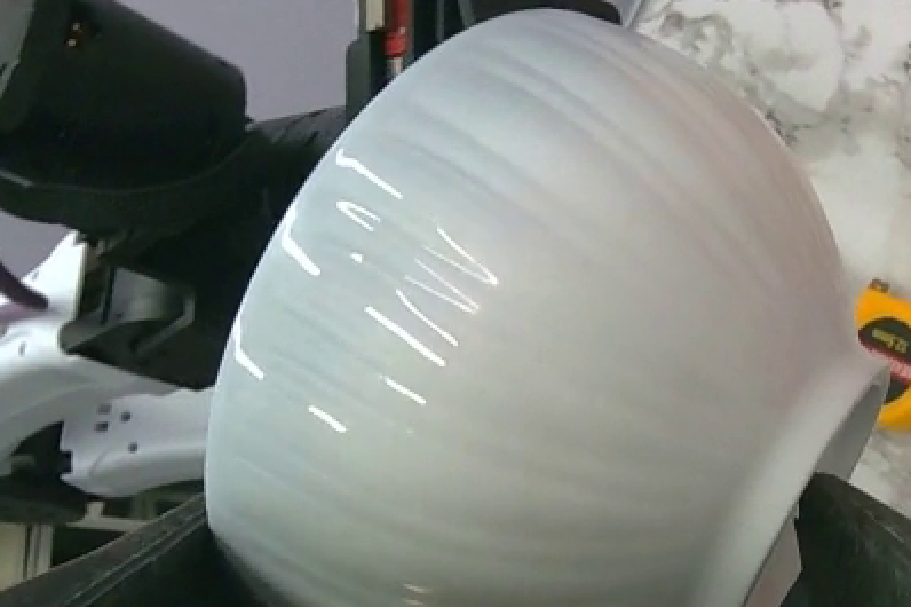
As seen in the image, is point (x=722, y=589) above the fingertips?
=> no
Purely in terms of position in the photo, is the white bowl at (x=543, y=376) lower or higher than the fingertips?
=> higher
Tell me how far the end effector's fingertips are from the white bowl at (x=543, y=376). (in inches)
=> 1.9 in
